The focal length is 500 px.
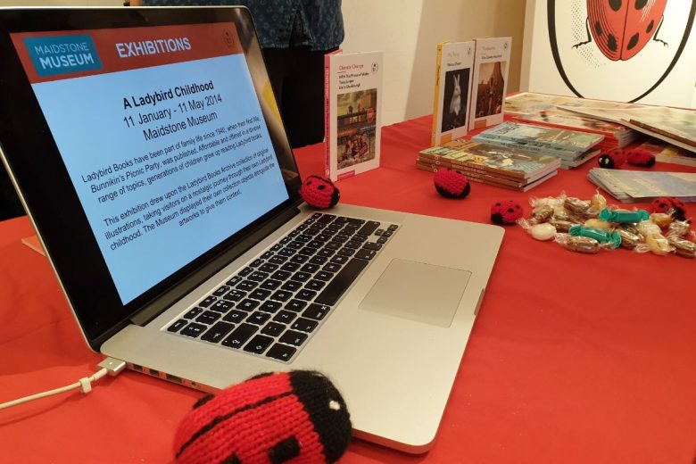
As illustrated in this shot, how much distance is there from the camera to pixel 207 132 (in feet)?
2.00

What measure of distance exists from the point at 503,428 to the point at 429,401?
59mm

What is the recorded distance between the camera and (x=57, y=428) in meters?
0.38

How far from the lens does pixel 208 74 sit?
24.8 inches

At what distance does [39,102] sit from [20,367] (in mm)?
228

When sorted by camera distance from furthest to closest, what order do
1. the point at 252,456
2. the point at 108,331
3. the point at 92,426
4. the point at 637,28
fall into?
the point at 637,28, the point at 108,331, the point at 92,426, the point at 252,456

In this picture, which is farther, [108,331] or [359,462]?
[108,331]

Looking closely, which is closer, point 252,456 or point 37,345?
point 252,456

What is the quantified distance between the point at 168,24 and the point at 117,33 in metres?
0.08

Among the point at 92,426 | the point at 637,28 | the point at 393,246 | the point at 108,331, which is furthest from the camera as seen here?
the point at 637,28

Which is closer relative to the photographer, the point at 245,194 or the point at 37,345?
the point at 37,345

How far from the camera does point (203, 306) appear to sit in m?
0.50

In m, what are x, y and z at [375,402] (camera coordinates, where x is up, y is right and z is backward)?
(-0.13, 0.02, -0.38)

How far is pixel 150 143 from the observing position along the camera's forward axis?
529mm

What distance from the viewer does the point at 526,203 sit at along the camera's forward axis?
2.74ft

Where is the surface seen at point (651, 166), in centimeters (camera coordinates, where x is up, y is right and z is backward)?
(13, 61, -102)

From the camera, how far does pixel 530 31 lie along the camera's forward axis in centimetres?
253

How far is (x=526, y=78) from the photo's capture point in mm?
2568

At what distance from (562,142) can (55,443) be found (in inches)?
39.8

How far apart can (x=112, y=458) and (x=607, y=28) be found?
2.72 m

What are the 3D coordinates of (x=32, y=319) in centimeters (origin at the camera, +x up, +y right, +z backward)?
(-9, -32, -50)

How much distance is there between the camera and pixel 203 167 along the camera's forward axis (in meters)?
0.59

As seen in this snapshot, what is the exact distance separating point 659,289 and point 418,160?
0.53m
